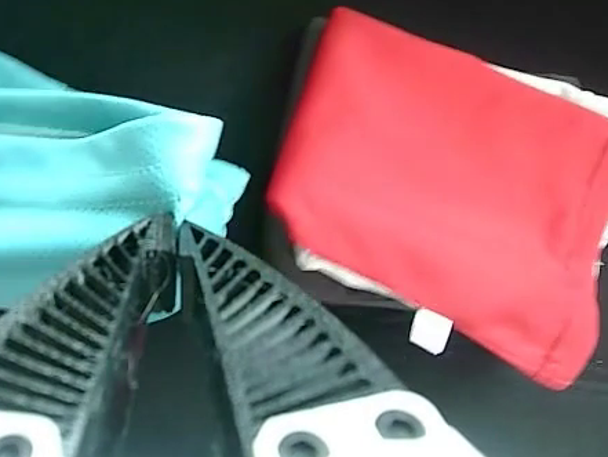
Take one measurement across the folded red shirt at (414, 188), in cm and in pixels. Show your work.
Real span ≈ 17.0 cm
Edges: (282, 144), (601, 251)
Span in the image = √((601 − 282)² + (251 − 144)²) = 336 px
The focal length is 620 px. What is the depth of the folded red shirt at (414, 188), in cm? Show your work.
Distance from the camera = focal length × real span ÷ span in the image = 620 × 17.0 ÷ 336 = 31.4 cm
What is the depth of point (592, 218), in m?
0.312
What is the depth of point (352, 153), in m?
0.285
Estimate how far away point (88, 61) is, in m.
0.338
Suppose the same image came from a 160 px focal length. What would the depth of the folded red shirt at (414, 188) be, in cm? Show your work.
Distance from the camera = focal length × real span ÷ span in the image = 160 × 17.0 ÷ 336 = 8.1 cm
